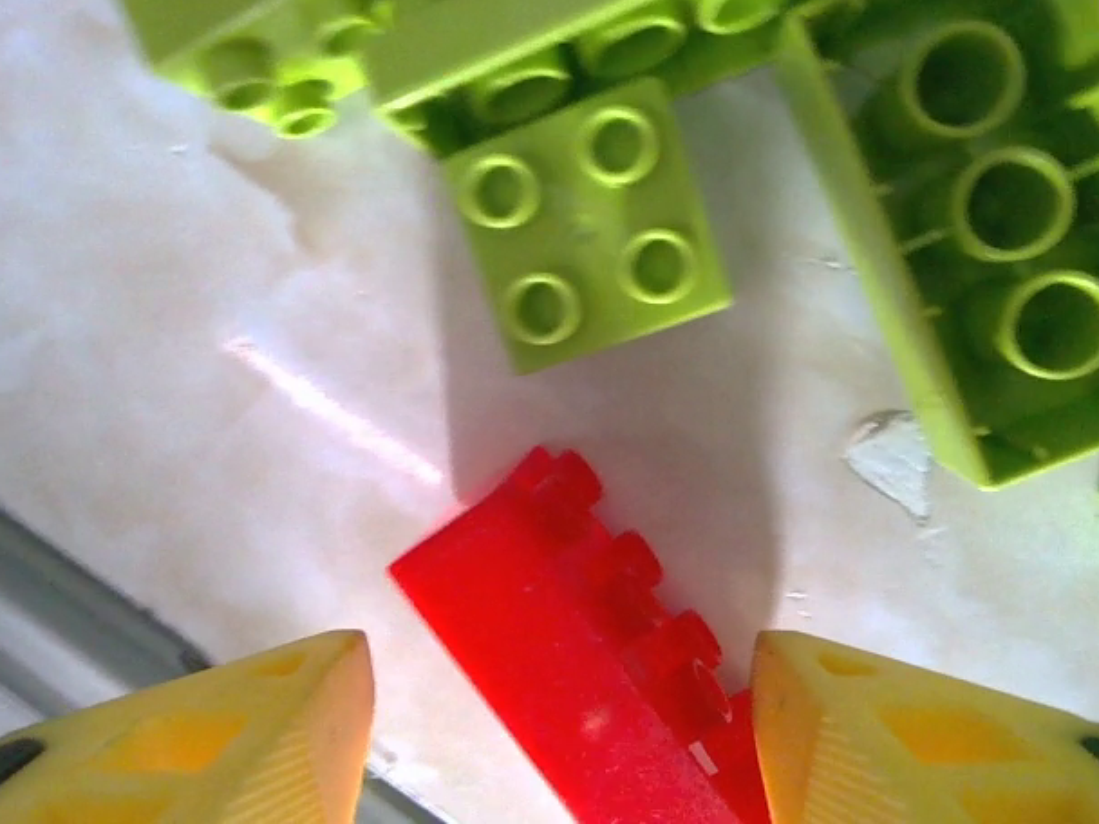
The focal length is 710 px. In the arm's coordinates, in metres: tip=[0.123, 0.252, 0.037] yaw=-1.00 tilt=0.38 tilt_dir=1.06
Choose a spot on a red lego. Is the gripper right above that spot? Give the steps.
Red lego: pixel (541, 602)
Going straight down, the gripper lands at: (566, 659)
Gap right in the image ≈ -0.003 m
Gap up in the image ≈ 0.008 m
Image right, in the arm's axes = (cos(yaw), sin(yaw)) = (cos(-1.00), sin(-1.00)) = (0.540, -0.841)
Image up, in the arm's axes = (-sin(yaw), cos(yaw)) = (0.841, 0.540)
Move = gap right × image right + gap up × image up = -0.003 × (0.540, -0.841) + 0.008 × (0.841, 0.540) = (0.005, 0.007) m
Target = tip + move = (0.123, 0.252) + (0.005, 0.007) = (0.128, 0.259) m
Distance to move = √(0.005² + 0.007²) = 0.009 m
Lined up (within 0.02 m)? 0.009 < 0.02, so yes
